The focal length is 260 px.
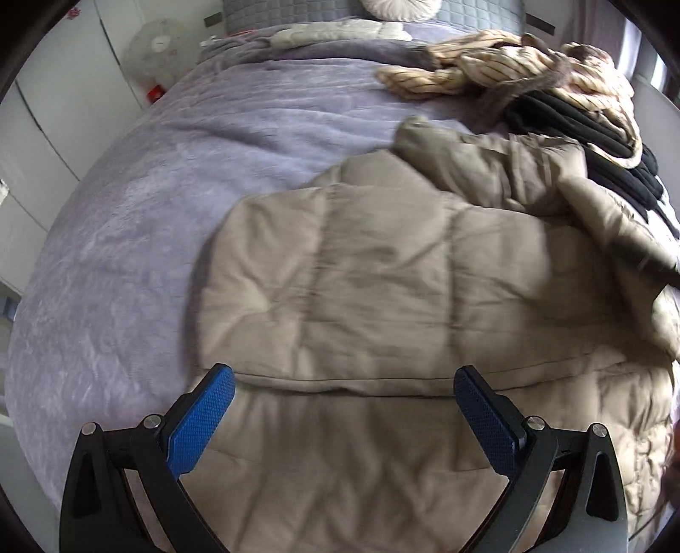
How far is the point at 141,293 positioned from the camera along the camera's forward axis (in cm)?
24.0

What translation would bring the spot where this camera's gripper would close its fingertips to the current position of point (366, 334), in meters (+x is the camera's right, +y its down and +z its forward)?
(0.015, -0.007, 0.030)

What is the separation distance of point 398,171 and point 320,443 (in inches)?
9.00

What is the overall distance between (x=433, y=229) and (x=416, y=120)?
144 millimetres

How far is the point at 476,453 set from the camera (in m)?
0.126

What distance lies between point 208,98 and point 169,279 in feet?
2.188

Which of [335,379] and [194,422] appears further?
[335,379]

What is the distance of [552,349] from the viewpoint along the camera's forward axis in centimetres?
13.6

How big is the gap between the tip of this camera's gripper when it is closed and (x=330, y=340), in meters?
0.033

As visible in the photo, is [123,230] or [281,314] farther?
[123,230]

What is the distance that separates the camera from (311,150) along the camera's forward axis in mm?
322

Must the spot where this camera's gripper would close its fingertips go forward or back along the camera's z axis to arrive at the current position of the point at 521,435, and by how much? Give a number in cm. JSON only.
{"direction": "back", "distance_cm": 7.4}

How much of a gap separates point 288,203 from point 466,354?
0.176 m

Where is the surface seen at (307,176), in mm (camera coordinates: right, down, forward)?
(-43, -138, 296)

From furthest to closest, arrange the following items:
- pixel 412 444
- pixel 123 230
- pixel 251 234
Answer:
pixel 123 230, pixel 251 234, pixel 412 444

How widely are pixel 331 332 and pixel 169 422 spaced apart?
115 mm

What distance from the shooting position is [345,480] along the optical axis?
0.134 metres

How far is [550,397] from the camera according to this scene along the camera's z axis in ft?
0.426

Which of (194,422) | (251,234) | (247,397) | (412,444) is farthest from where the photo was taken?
(251,234)

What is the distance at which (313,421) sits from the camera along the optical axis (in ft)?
0.504

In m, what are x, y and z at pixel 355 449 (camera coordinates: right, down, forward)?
(0.008, 0.100, 0.143)

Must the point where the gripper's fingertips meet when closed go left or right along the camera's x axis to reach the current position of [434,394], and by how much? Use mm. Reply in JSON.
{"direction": "right", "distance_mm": 56}

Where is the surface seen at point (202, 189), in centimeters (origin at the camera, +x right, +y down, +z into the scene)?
(-19.4, -13.9, 30.9)

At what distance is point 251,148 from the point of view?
343mm

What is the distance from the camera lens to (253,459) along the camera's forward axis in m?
0.144

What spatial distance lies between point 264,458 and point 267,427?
0.023m

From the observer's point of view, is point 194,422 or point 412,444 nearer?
point 194,422
